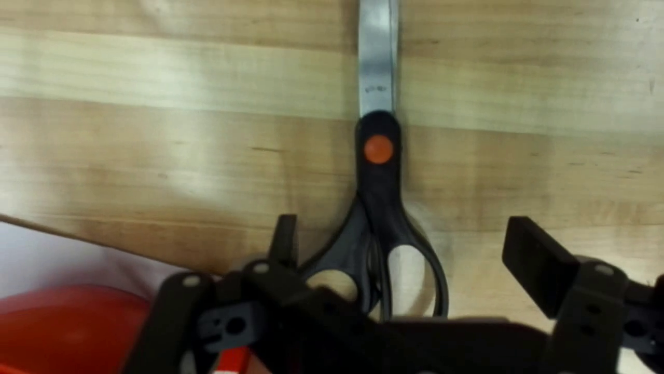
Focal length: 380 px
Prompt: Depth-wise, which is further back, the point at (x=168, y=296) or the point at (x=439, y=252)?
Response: the point at (x=439, y=252)

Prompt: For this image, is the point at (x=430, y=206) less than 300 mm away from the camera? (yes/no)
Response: yes

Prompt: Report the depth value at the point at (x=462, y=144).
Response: 162 mm

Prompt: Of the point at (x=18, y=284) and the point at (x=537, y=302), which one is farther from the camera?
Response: the point at (x=18, y=284)

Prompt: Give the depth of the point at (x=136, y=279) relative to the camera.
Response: 186 mm

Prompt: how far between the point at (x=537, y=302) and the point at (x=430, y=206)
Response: 56 mm

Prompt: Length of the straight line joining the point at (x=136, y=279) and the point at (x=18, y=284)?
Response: 59 mm

